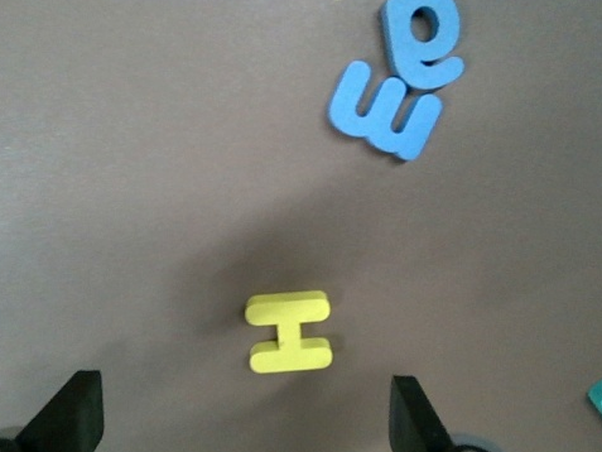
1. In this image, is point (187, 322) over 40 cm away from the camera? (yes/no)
No.
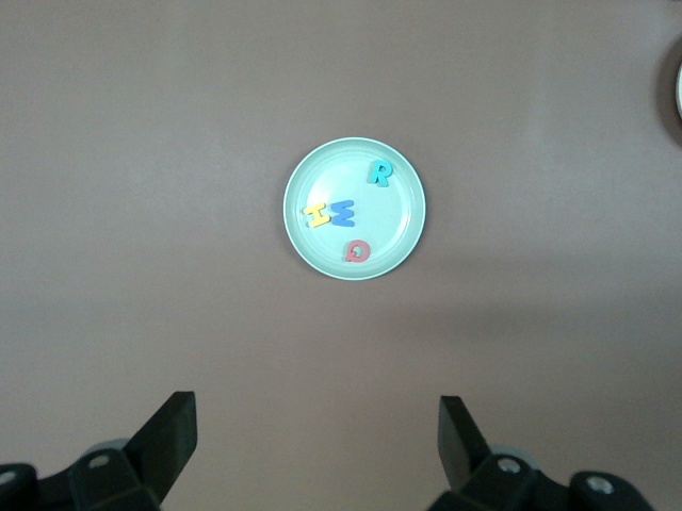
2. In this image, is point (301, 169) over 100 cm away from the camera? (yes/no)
No.
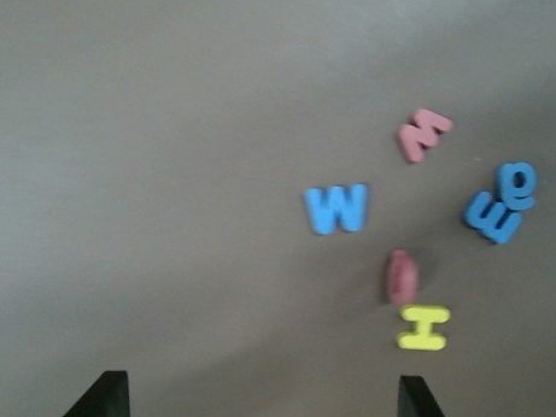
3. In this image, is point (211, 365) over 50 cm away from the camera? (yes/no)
No.
